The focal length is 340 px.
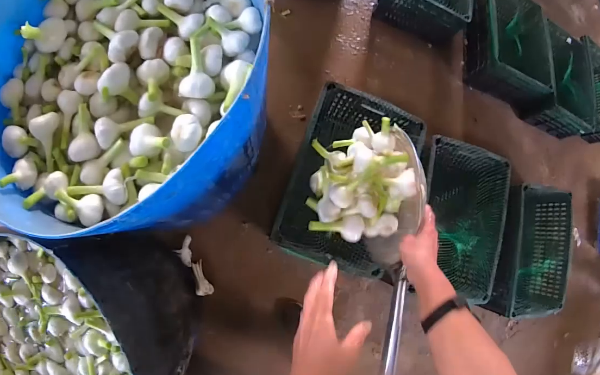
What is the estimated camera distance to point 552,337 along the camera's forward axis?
1.174m

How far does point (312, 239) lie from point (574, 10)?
7.255ft

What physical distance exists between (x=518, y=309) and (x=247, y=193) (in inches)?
39.53

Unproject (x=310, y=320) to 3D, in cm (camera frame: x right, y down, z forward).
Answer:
(1.2, 15.3, 36.2)

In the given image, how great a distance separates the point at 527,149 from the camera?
1217 mm

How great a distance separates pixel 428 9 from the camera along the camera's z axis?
0.947 meters

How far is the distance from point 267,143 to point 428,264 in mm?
720

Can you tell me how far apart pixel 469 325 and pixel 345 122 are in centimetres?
65.2

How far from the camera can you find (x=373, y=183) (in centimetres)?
67.5

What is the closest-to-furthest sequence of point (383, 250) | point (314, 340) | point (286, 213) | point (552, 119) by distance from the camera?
point (314, 340)
point (383, 250)
point (286, 213)
point (552, 119)

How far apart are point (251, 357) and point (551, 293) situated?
3.733ft

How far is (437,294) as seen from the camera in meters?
0.417

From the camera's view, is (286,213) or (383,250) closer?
(383,250)

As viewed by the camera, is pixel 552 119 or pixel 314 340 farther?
pixel 552 119

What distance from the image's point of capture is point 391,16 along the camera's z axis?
1.081 metres

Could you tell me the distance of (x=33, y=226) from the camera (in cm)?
35.3

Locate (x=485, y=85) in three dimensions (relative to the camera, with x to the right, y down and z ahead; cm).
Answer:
(73.4, -40.7, 113.0)

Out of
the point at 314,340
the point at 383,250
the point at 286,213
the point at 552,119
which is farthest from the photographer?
the point at 552,119

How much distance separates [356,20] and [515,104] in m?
0.737

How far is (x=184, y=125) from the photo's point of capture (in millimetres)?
498

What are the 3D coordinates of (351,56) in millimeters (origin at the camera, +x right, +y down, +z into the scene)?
(184, -472, 1124)

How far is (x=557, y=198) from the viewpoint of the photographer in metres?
0.943

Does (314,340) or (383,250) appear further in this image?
(383,250)
